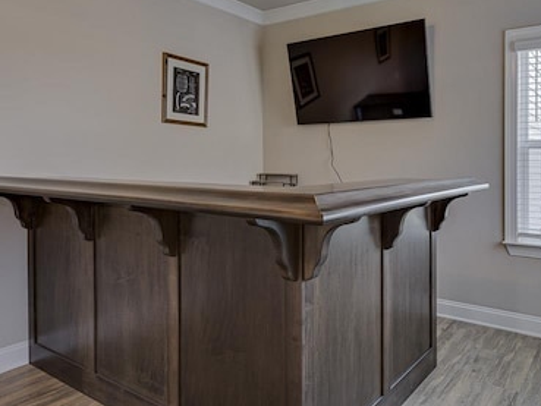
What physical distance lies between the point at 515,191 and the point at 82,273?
265 cm

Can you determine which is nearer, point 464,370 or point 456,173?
point 464,370

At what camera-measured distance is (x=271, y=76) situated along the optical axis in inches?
167

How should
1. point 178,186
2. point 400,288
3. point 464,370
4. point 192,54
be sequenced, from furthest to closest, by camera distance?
point 192,54 > point 464,370 > point 400,288 > point 178,186

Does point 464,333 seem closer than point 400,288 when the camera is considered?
No

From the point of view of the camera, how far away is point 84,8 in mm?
3015

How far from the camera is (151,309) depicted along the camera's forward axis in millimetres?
2013

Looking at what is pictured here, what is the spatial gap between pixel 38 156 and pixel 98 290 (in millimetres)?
1021

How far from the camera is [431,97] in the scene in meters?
3.25

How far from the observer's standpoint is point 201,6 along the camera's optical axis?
3.71 meters

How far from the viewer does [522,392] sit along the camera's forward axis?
2159 millimetres

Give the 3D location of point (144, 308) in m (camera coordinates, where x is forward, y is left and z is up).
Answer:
(2.05, 0.53, -0.45)

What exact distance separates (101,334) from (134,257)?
0.48 meters

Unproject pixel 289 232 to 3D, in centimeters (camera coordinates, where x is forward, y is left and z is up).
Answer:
(140, -6, -9)

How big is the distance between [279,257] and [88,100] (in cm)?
217

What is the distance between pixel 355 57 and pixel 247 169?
137cm

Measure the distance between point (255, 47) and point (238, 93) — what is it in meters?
0.50

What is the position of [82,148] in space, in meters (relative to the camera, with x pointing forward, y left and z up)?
(3.05, 1.16, 0.34)

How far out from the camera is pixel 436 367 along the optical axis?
2453 millimetres

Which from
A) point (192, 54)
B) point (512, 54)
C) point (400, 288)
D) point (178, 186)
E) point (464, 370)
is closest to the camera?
point (178, 186)

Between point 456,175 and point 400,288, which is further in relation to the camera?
point 456,175

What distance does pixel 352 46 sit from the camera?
3542mm

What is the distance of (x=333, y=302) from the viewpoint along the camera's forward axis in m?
1.62
